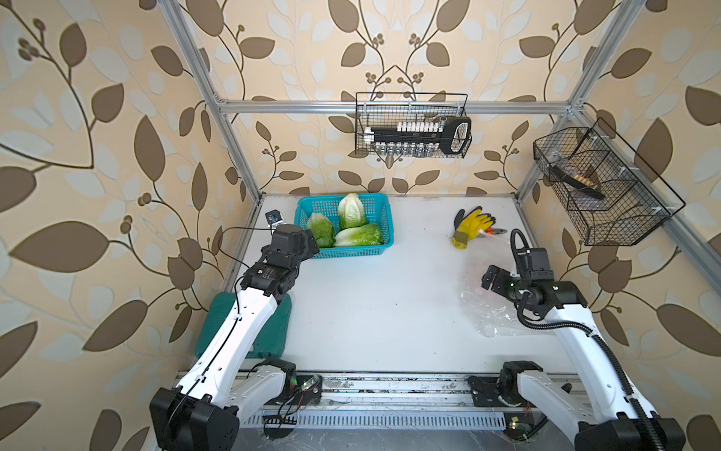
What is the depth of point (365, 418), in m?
0.718
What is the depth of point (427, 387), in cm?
76.1
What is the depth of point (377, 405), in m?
0.734
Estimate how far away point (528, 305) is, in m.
0.705
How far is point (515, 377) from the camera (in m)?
0.652
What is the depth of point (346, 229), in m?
1.009
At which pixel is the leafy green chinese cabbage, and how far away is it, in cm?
(368, 234), 95.4 cm
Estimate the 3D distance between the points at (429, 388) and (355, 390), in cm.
20.2
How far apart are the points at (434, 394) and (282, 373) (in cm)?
41.5
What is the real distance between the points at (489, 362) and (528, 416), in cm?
14.7
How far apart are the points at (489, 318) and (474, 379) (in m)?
0.173
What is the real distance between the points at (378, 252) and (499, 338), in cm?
46.6
